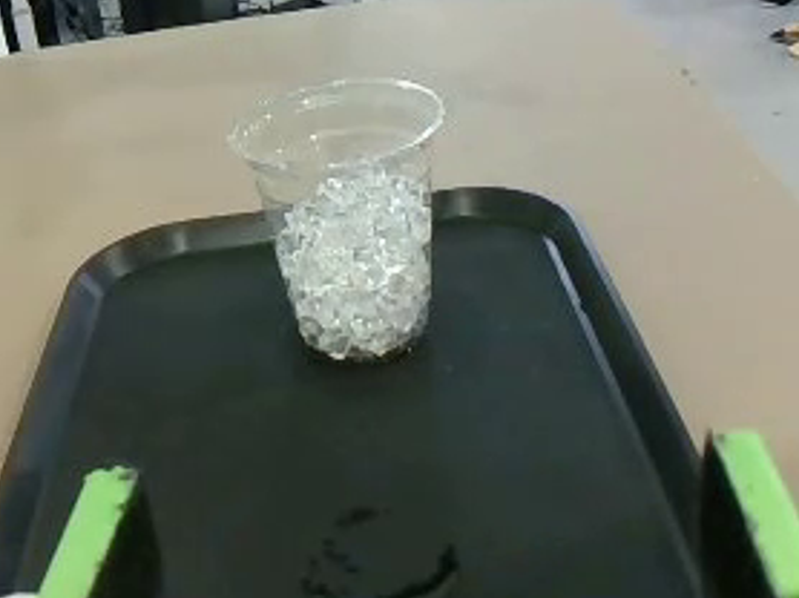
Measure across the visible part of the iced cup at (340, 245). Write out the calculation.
Real size: about 11.7 cm
Endpoints: (340, 81), (340, 360)
Size in pixels = 360 - 81 = 279 px
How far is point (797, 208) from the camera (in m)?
0.500
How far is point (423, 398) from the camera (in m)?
0.407
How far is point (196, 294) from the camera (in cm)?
50.6
